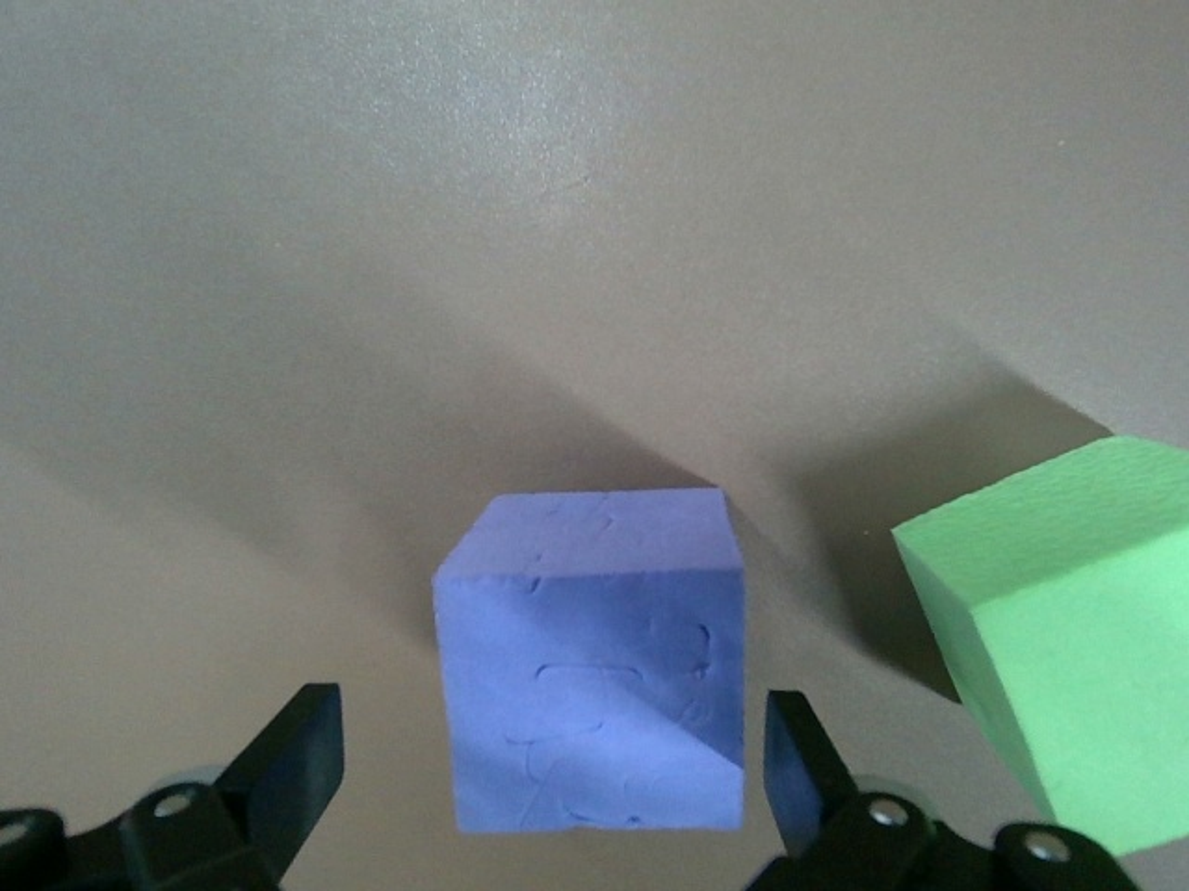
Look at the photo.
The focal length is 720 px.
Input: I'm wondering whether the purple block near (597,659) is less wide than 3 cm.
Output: nope
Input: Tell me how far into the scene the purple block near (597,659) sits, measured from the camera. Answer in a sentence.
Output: The distance from the camera to the purple block near (597,659) is 0.143 m.
